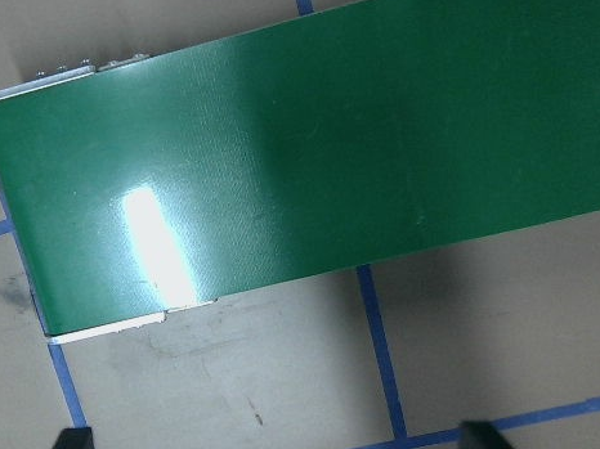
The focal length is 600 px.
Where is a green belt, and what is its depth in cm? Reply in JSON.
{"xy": [451, 109], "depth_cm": 34.6}
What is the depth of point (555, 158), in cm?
34.7
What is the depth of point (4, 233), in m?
0.45
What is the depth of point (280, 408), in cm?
45.8
